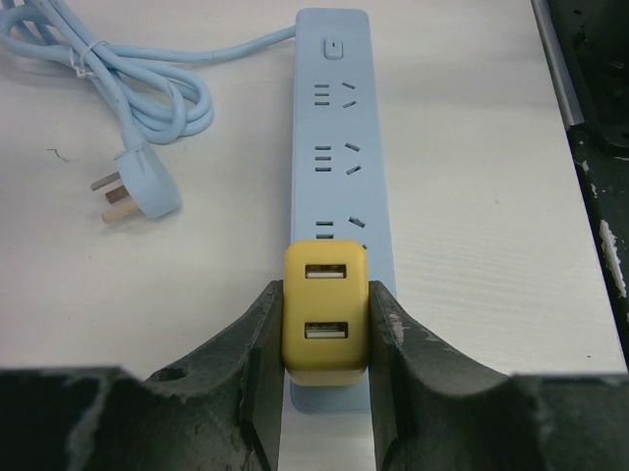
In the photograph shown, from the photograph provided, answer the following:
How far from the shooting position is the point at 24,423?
33mm

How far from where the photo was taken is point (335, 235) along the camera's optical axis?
181 millimetres

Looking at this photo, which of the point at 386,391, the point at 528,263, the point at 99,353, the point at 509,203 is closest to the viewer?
the point at 386,391

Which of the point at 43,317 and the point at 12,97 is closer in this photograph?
the point at 43,317

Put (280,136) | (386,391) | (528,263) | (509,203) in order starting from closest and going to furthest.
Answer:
1. (386,391)
2. (528,263)
3. (509,203)
4. (280,136)

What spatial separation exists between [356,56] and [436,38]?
12.0 centimetres

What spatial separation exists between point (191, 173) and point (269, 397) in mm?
182

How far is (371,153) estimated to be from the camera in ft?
0.67

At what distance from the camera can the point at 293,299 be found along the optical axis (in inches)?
4.92

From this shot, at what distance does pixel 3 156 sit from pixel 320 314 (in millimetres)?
232

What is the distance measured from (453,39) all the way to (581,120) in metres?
0.11

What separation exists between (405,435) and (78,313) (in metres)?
0.19

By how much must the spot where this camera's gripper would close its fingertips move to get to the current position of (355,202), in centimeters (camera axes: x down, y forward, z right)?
(-3.4, 4.0, 1.3)

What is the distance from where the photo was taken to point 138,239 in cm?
22.2

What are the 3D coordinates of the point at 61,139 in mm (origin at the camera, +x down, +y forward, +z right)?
(-57, 259, -151)

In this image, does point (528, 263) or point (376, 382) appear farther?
point (528, 263)

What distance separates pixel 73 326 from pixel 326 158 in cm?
14.0

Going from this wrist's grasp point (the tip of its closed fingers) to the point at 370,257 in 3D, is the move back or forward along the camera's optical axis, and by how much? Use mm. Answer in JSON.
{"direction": "forward", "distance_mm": 26}

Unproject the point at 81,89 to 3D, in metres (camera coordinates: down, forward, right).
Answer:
(-0.095, 0.282, -0.152)

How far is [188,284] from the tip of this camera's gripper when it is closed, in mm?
89

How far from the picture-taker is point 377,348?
0.332 ft

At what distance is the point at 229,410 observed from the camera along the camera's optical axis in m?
0.06

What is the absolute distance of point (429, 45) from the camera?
31.6cm

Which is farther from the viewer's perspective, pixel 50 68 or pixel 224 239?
pixel 50 68

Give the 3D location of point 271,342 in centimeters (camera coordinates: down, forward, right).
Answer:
(2.3, 9.2, -0.9)

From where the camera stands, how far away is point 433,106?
28.0 centimetres

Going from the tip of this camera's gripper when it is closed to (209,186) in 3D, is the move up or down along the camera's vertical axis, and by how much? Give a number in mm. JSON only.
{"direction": "up", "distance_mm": 46}
